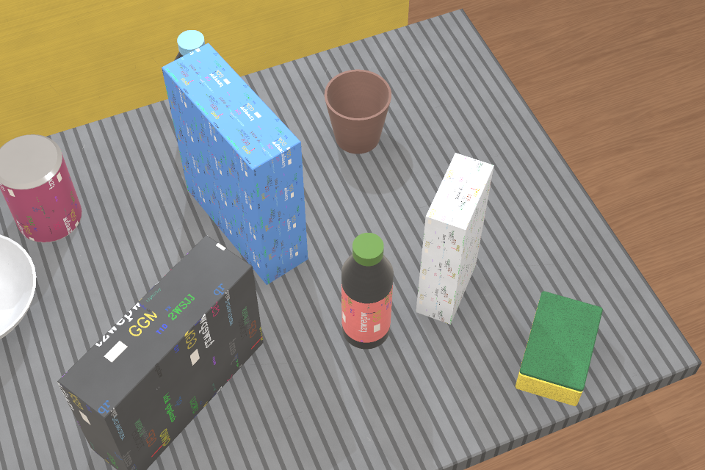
foreground pick, the cup at (358, 103) vs the box at (239, 161): the box
farther from camera (the spot at pixel (664, 278) vs the spot at pixel (225, 392)): the spot at pixel (664, 278)
the spot at pixel (152, 433) observed depth: 102.6cm
camera depth of the spot at pixel (195, 358): 101.8cm
dist the cup at (358, 103) to the spot at pixel (664, 278): 95.1cm
